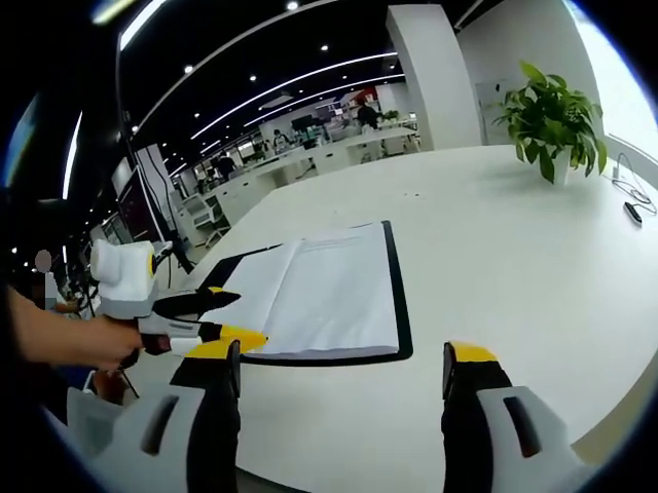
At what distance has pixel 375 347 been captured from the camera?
21.7 centimetres

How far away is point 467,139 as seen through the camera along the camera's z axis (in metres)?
2.163

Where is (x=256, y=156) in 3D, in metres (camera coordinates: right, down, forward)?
(-2.237, -2.614, 5.294)

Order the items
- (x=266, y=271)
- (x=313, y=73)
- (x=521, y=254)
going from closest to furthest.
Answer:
(x=521, y=254), (x=266, y=271), (x=313, y=73)

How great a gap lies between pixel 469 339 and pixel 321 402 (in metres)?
0.174

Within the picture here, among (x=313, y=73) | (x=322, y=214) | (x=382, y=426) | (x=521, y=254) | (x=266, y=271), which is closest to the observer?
(x=382, y=426)

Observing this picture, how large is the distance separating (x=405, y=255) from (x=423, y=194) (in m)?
0.264

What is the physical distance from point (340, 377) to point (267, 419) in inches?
3.96

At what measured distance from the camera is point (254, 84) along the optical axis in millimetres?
3542

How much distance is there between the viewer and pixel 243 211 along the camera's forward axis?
2564mm

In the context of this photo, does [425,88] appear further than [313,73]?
No

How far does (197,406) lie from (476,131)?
10.496 feet

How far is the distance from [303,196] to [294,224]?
0.860 ft

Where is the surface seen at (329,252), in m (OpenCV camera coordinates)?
(-0.015, 0.002, 0.413)

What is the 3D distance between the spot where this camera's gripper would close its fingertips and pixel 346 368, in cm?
11.5

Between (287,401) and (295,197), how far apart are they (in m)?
0.800

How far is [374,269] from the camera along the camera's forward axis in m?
0.330

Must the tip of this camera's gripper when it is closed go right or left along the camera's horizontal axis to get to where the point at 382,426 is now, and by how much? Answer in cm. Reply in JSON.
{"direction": "right", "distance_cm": 3.8}

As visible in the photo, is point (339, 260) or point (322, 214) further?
point (322, 214)

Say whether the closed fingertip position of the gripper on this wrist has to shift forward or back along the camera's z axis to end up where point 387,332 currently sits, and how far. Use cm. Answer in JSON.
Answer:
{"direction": "forward", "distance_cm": 10.3}

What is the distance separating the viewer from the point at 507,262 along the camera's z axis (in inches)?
10.03

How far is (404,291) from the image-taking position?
0.287 metres

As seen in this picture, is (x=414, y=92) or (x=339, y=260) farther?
(x=414, y=92)

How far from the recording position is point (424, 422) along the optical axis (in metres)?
0.140

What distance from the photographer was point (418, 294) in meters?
0.274

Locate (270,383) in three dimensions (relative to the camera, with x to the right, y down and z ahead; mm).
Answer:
(-82, 163, 222)

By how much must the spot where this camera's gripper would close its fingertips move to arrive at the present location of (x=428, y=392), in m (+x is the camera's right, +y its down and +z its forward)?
(0.084, 0.076, 0.039)
